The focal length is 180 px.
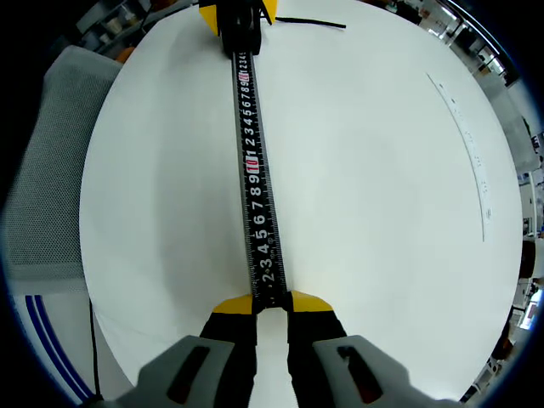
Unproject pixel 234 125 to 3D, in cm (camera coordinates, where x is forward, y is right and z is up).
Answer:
(14.3, -3.4, 7.4)

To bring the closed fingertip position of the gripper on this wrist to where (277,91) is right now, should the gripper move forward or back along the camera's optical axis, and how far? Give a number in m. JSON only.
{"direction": "forward", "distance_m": 0.021}

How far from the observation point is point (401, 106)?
5.63 inches

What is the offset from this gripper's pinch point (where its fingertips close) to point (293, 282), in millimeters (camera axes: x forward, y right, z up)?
(1, 12, 7)

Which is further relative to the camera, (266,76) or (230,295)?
(266,76)

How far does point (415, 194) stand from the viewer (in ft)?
0.43

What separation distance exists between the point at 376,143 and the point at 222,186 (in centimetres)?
14.2

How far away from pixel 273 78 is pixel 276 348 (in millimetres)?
254

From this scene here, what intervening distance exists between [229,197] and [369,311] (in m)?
0.15

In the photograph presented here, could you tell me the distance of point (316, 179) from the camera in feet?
0.44

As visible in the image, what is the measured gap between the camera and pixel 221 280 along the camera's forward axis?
0.419 feet

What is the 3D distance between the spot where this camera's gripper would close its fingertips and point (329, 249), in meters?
0.05

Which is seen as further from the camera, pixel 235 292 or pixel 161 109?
pixel 161 109

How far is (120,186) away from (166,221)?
0.08 m

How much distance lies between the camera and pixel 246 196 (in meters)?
0.12

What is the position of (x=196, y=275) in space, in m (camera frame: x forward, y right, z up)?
(0.128, -0.061, -0.053)

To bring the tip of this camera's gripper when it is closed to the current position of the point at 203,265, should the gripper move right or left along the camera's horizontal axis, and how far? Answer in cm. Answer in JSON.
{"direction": "left", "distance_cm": 5.8}

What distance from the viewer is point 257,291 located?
10.6 centimetres

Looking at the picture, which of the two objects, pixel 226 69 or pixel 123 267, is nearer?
pixel 123 267

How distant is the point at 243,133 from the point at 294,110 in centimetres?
5.4

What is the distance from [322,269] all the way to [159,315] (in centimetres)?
15.6

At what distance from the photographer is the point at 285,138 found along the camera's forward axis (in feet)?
0.46

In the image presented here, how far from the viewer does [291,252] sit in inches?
5.09

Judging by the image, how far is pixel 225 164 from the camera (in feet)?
0.46

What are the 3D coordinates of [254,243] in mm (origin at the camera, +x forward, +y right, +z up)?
(112, -11, -22)
